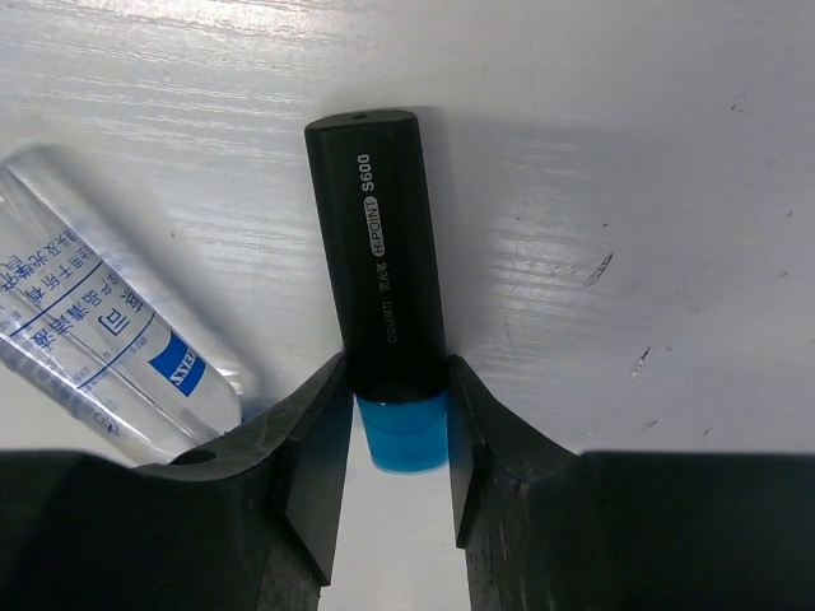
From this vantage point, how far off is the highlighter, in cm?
10 centimeters

